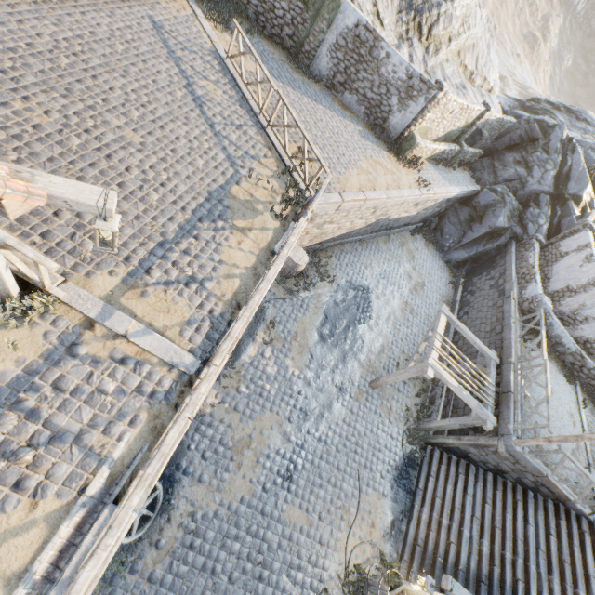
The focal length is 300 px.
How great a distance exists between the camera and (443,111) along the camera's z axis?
50.1ft

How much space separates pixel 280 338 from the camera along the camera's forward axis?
432 inches

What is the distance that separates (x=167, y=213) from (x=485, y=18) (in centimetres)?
3160

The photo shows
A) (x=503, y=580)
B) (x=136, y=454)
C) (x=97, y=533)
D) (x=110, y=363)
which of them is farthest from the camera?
(x=503, y=580)

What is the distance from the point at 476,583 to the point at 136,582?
9.56 metres

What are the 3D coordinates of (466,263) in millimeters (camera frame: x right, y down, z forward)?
(11175, -2247, 19703)

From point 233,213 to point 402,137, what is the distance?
11.8 metres

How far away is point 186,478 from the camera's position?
770cm

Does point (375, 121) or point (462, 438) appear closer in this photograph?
point (462, 438)

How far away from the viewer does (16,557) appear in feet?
12.3

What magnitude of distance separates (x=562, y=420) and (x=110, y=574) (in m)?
15.5

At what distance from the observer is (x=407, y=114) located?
1461 cm

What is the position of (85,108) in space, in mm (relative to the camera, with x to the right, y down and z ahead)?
(-5193, -4645, 7305)

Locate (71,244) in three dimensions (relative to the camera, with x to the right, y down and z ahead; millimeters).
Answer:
(-4352, -1010, 5719)

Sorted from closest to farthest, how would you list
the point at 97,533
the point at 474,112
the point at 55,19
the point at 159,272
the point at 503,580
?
the point at 97,533 < the point at 159,272 < the point at 55,19 < the point at 503,580 < the point at 474,112

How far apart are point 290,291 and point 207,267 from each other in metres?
5.35

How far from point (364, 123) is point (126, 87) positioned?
37.2ft

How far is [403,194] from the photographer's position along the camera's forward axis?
44.3 ft

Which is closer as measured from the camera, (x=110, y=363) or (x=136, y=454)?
(x=136, y=454)

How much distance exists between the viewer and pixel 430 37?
709 inches

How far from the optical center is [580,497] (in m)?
9.50

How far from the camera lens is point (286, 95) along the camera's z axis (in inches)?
496
